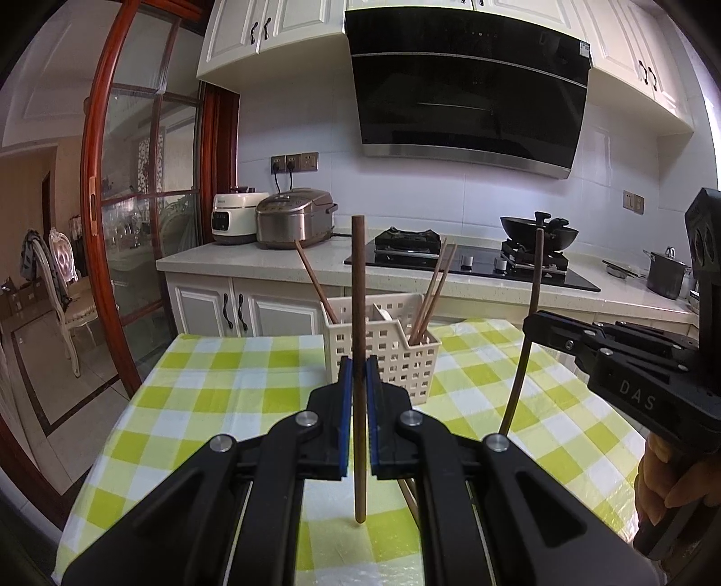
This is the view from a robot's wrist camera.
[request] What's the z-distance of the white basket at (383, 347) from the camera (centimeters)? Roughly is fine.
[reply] 33 cm
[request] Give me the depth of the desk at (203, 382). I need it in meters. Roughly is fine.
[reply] 0.41 m
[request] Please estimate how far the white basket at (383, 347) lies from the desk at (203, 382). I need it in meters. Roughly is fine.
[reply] 0.32 m
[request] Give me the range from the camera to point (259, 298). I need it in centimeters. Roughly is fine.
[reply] 83 cm
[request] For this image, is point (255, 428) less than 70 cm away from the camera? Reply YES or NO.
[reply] YES
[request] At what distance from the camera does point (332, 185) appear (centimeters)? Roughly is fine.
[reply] 122 cm
